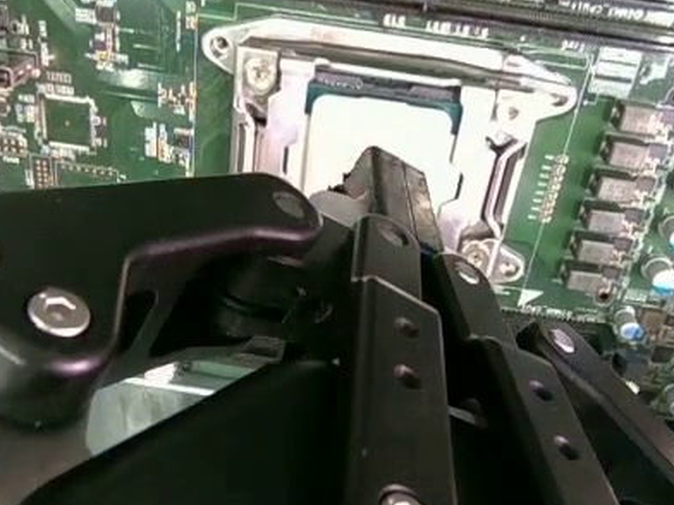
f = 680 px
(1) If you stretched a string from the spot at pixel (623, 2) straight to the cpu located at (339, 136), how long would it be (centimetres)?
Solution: 8.1
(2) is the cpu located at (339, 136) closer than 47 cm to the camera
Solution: Yes
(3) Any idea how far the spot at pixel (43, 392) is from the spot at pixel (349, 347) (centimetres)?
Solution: 3.7
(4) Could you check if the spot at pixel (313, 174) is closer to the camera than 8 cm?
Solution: No
